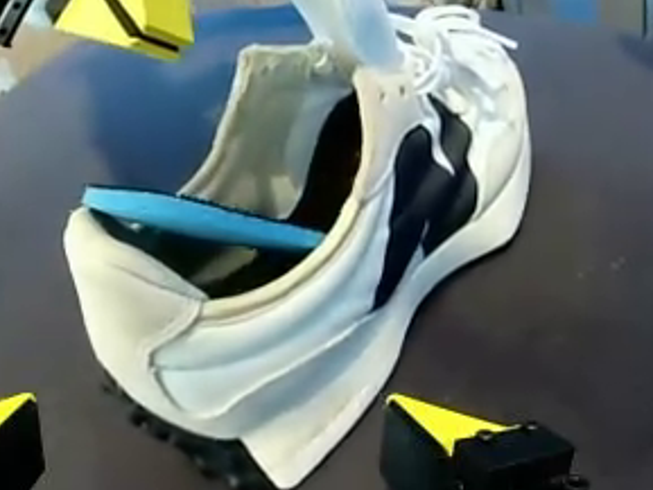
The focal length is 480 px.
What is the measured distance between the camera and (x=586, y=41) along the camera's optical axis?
352mm

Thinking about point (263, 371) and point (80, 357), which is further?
point (80, 357)

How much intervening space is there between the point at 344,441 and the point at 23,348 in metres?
0.216

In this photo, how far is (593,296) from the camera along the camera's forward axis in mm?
201

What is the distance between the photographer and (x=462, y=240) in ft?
0.678

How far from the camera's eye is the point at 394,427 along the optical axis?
0.106 m

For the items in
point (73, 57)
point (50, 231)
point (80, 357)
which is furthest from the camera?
point (73, 57)

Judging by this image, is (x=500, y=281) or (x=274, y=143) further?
(x=500, y=281)

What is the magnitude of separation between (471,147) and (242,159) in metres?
0.103

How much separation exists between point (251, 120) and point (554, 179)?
0.179m

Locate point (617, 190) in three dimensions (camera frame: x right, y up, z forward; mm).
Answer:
(171, 28, 238)

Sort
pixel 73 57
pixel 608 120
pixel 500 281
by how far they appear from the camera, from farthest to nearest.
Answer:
pixel 73 57 → pixel 608 120 → pixel 500 281

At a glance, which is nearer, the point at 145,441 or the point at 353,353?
the point at 353,353

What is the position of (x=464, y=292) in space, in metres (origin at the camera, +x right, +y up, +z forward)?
(0.067, -0.023, 0.223)

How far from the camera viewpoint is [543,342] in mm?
194

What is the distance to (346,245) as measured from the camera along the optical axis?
147 mm

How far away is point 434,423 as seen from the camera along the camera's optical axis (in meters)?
0.093

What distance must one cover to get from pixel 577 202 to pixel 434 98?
11.1 cm

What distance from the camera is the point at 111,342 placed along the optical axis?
4.88 inches

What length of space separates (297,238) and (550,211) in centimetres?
16.7

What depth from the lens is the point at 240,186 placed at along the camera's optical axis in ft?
0.635

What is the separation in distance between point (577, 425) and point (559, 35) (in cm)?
34.4

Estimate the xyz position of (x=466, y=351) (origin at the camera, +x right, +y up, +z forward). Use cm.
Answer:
(6.3, -4.6, 20.2)
